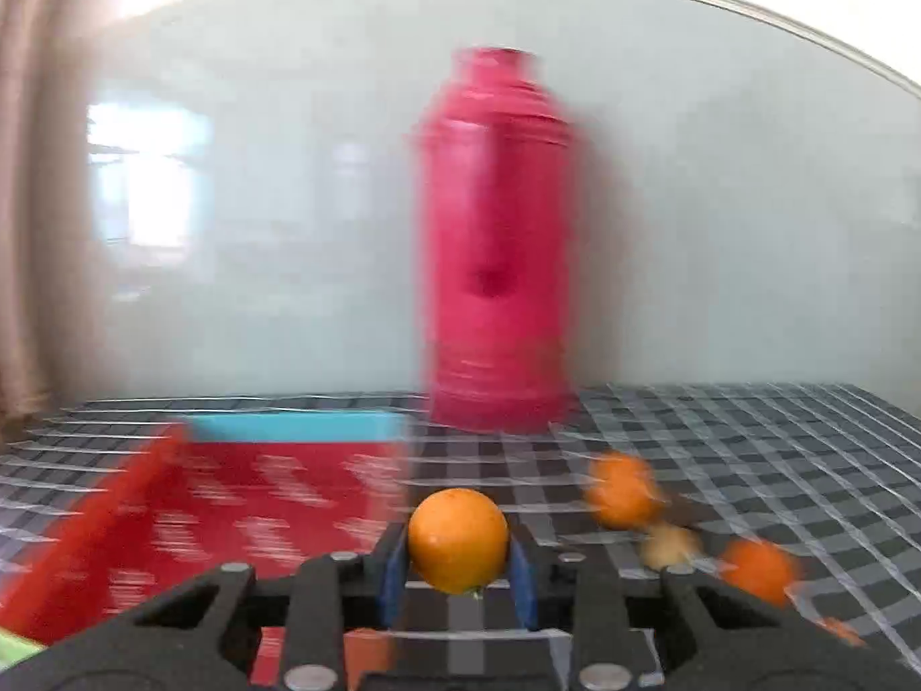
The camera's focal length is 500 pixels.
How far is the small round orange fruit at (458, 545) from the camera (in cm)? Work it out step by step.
Real size ≈ 2.8 cm
Opposite edges: (458, 488), (458, 594)
Size in pixels = 594 − 488 = 106 px
Distance = focal length × real size / size in pixels = 500 × 2.8 / 106 = 13.2 cm
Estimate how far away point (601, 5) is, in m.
0.438
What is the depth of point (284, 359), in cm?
57.5
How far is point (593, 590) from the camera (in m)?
0.088
